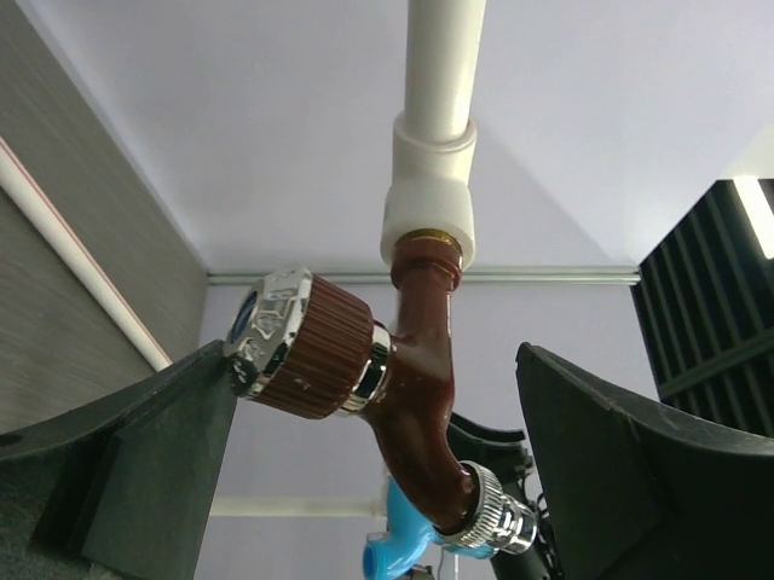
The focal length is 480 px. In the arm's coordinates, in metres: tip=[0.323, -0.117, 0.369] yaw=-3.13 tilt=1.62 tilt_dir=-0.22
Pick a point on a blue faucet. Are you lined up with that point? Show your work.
Blue faucet: pixel (391, 555)
Spot straight below the gripper: (377, 350)
Error right in the picture ≈ 0.064 m
Error up in the picture ≈ 0.146 m, ignoring height (the point only appears below the landing spot because of the viewpoint)
Picture right, in the arm's axes = (cos(yaw), sin(yaw)) = (cos(-3.13), sin(-3.13)) = (-1.000, -0.012)
Picture up, in the arm's axes = (-sin(yaw), cos(yaw)) = (0.012, -1.000)
Move = error right × picture right + error up × picture up = 0.064 × (-1.000, -0.012) + 0.146 × (0.012, -1.000) = (-0.062, -0.147) m
New position = tip + move = (0.323, -0.117) + (-0.062, -0.147) = (0.261, -0.264) m
Distance to move = √((-0.062)² + (-0.147)²) = 0.160 m
Lined up (within 0.02 m)? 0.160 ≥ 0.02, so no
